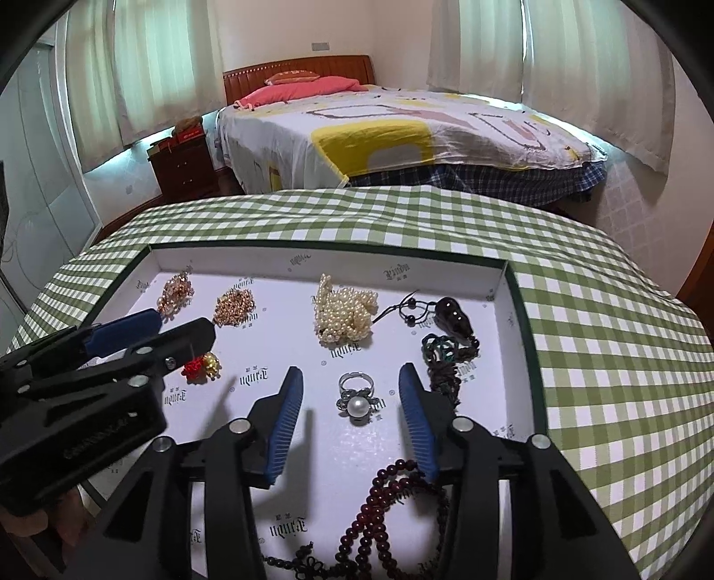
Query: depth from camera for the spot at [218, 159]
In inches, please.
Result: 71.7
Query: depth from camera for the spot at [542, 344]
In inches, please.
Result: 6.1
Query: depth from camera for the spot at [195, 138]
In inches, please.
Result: 56.4
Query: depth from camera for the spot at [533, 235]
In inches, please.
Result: 11.0
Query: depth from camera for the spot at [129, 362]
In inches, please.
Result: 2.8
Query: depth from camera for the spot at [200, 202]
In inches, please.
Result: 17.1
